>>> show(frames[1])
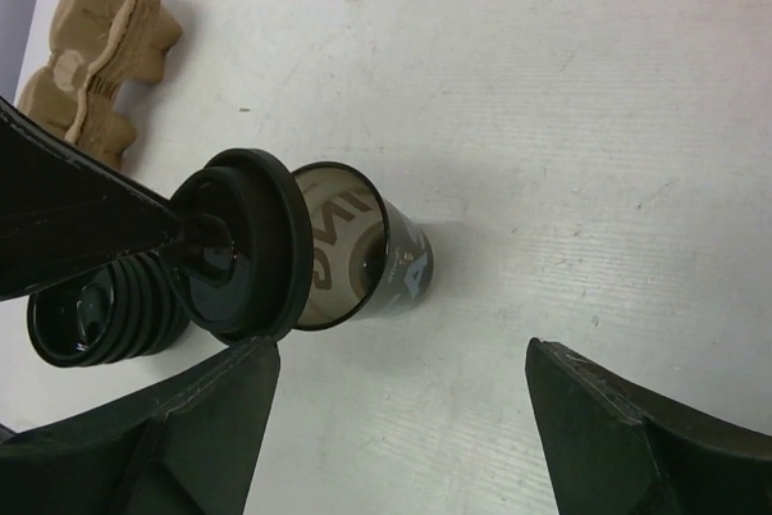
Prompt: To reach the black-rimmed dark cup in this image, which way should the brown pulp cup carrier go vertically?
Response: down

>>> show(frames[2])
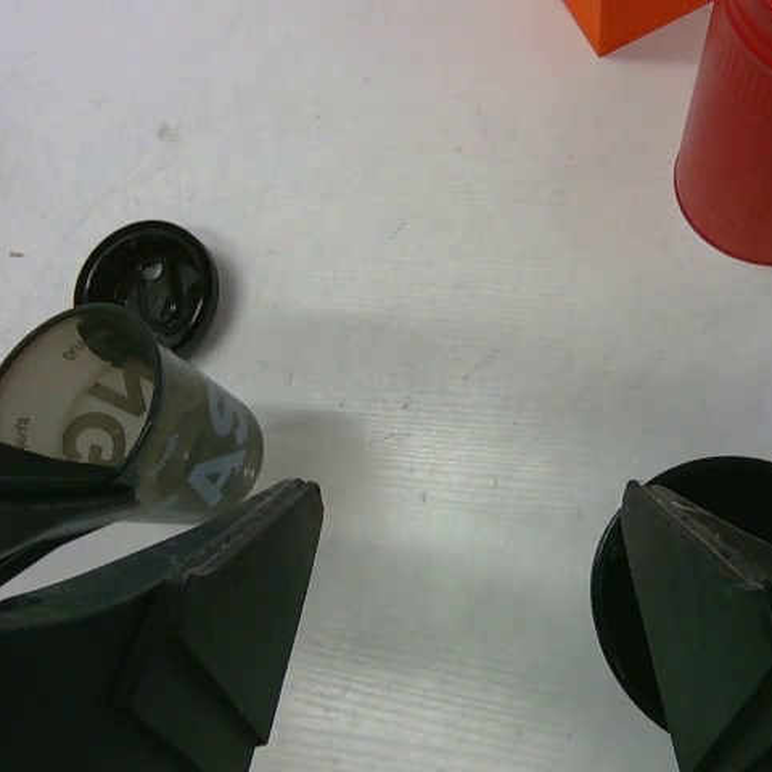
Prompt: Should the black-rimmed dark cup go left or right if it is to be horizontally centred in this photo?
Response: right

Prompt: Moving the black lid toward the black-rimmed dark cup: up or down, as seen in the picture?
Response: down

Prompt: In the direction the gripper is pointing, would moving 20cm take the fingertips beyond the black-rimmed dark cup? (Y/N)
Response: Y

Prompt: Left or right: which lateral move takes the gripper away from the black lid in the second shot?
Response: right

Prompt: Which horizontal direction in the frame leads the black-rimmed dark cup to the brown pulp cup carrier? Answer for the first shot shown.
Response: left

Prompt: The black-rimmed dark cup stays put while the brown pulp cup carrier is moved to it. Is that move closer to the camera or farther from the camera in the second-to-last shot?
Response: closer

